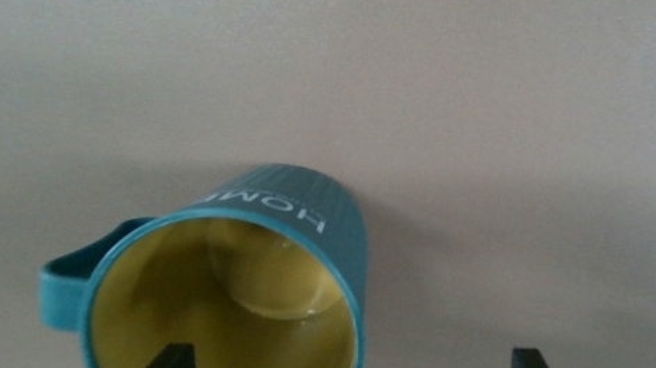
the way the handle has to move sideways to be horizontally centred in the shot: right.
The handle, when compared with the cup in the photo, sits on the left.
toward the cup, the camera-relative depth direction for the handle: farther
